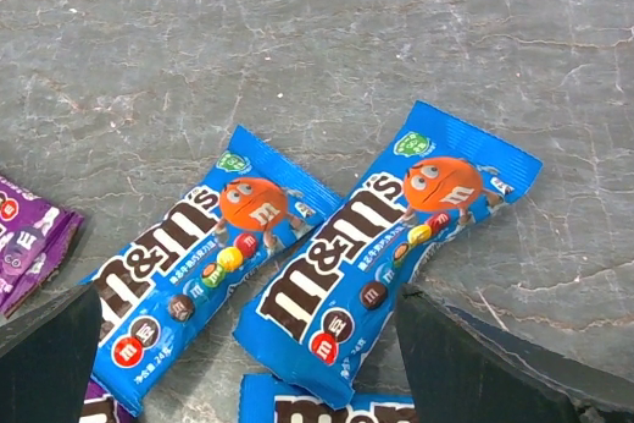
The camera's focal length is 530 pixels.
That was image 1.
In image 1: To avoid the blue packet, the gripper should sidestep left.
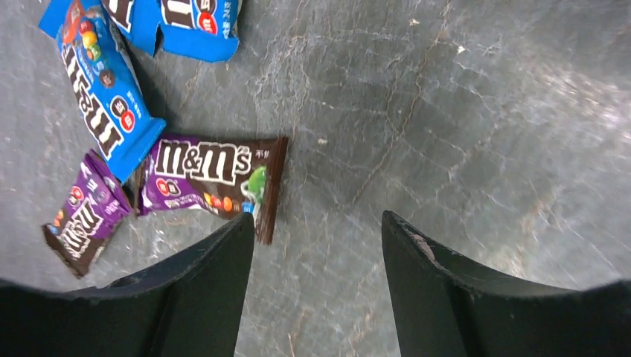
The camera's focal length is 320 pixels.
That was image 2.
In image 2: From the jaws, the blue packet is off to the left as seen in the photo.
